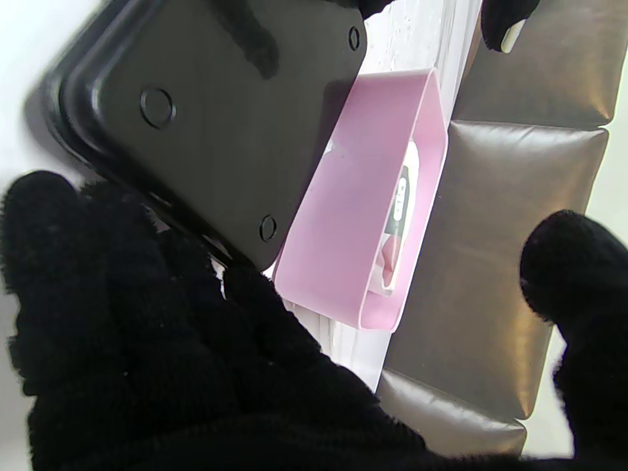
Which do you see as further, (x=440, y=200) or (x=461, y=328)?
(x=440, y=200)

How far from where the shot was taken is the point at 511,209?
20.24 inches

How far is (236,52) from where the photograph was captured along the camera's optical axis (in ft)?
0.349

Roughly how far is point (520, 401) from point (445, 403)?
0.278ft

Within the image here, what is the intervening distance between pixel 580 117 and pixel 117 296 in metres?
0.611

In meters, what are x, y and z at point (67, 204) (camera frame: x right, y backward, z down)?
(-0.050, -0.067, -0.006)

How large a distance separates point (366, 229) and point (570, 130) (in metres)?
0.453

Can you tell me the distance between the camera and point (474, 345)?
1.608ft

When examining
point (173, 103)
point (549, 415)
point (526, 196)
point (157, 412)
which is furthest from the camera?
point (526, 196)

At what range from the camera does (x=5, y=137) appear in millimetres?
92

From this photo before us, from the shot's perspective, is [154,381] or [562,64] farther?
[562,64]

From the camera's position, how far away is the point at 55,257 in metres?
0.061

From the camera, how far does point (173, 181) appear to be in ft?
0.308

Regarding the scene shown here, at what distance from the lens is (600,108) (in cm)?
50.1

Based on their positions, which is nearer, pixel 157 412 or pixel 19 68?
pixel 157 412

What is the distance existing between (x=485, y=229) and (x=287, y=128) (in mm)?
459

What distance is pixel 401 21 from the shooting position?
0.327m

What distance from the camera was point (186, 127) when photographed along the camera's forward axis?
0.095 meters

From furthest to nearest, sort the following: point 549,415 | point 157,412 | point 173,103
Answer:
1. point 549,415
2. point 173,103
3. point 157,412

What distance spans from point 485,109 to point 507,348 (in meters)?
0.344

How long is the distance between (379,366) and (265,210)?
1.491ft

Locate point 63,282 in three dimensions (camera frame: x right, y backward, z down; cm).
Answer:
(-4.6, -6.0, 0.9)

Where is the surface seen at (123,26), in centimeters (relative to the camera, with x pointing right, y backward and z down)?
(-4.4, -7.8, -4.9)
